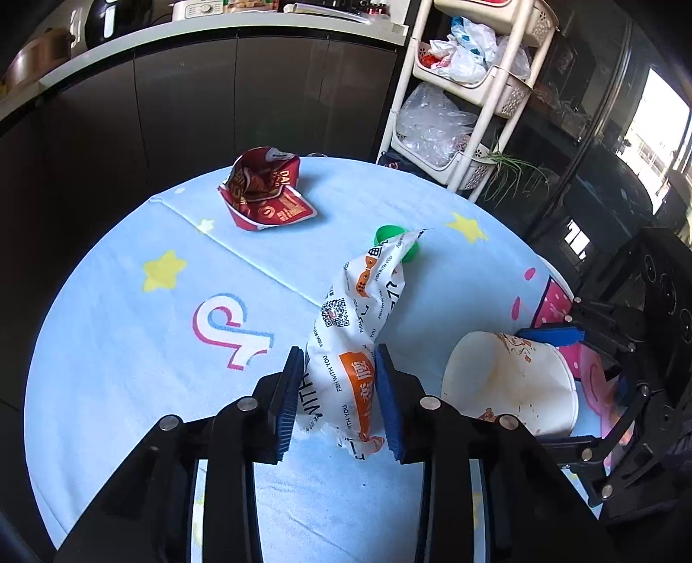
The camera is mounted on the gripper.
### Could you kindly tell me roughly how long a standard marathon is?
A standard marathon is about 42.2 kilometres, or 26.2 miles, long.

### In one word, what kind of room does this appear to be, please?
Kitchen

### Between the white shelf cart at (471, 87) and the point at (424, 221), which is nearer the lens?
The point at (424, 221).

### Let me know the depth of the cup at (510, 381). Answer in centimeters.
11.2 cm.

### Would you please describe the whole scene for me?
A black gripper reaches over a round table with a light blue cover decorated with yellow stars, and a twisted white and orange wrapper lies between its jaws. A crumpled red wrapper, a green round item and a stained white paper cup on its side are also on the table. Behind it are dark cabinets with a pale countertop and a white shelf cart holding plastic bags.

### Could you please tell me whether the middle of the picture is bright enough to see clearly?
Yes, the middle of the picture is well lit and easy to make out.

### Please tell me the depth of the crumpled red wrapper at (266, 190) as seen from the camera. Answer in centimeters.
22.3 cm.

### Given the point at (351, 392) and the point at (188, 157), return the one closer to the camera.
The point at (351, 392).

